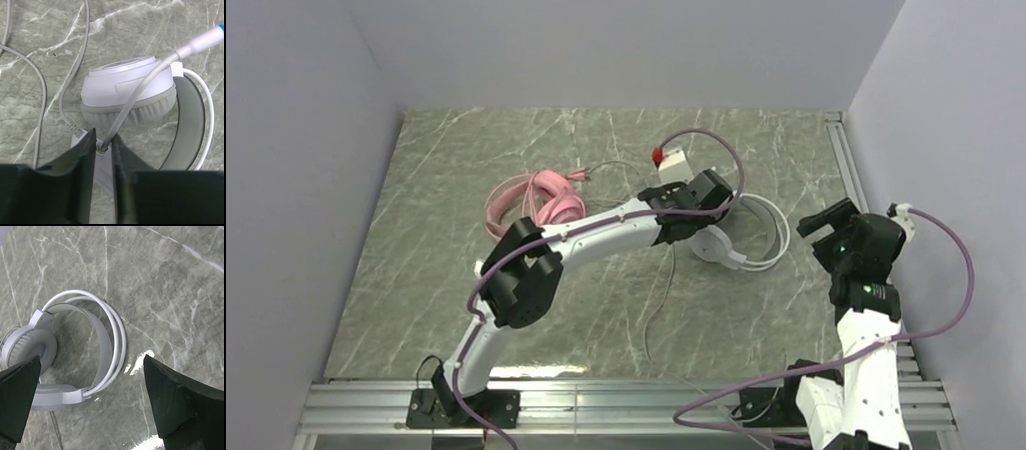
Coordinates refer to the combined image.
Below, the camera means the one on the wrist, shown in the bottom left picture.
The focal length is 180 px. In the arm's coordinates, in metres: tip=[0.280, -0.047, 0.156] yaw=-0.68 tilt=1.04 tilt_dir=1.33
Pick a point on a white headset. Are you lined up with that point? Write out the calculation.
White headset: pixel (105, 338)
Going straight down, the gripper lands at: (153, 350)
Error right in the image ≈ -0.076 m
Error up in the image ≈ 0.019 m
Image right, in the arm's axes = (cos(yaw), sin(yaw)) = (cos(-0.68), sin(-0.68)) = (0.778, -0.629)
Image up, in the arm's axes = (-sin(yaw), cos(yaw)) = (0.629, 0.778)
Move = error right * image right + error up * image up = -0.076 * (0.778, -0.629) + 0.019 * (0.629, 0.778) = (-0.047, 0.063) m
Target = tip + move = (0.280, -0.047) + (-0.047, 0.063) = (0.233, 0.016) m
Length of the move = sqrt((-0.047)^2 + 0.063^2) = 0.079 m
Lined up (within 0.02 m)? 0.079 >= 0.02, so no
